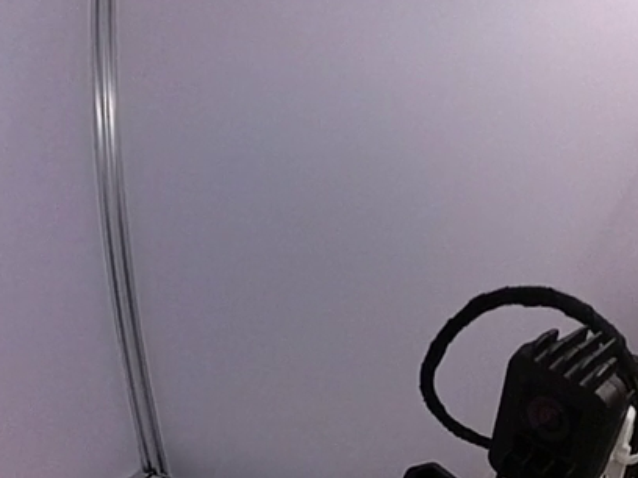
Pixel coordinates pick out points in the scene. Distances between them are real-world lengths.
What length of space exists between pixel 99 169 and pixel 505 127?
1.978ft

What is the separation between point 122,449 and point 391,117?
0.671 meters

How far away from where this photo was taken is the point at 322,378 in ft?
2.402

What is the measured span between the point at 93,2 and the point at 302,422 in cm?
73.3

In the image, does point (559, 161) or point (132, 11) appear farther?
point (132, 11)

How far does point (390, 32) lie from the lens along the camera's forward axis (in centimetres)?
63.6

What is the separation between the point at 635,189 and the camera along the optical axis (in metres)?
0.539

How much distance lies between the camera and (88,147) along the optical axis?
31.66 inches

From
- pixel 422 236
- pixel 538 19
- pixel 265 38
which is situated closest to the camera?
pixel 538 19

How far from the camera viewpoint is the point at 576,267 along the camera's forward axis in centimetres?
57.8

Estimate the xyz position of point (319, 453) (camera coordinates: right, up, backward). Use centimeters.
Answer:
(-0.1, -30.6, -74.8)

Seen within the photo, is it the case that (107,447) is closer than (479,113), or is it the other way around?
(479,113)

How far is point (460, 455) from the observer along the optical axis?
661 mm

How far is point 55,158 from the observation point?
746 millimetres

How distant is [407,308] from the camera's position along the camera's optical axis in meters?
0.669

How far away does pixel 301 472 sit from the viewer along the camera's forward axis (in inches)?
30.19

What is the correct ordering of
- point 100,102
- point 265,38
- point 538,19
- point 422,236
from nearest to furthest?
point 538,19
point 422,236
point 265,38
point 100,102

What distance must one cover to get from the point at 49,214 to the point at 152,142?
0.617ft

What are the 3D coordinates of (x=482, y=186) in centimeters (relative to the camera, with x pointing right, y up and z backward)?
(18.6, 6.2, -61.4)

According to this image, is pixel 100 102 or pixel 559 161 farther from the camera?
pixel 100 102

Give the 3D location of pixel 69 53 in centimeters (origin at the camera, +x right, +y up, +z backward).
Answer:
(-38.4, 28.8, -76.3)

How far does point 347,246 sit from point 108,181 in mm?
404

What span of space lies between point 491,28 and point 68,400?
30.01 inches
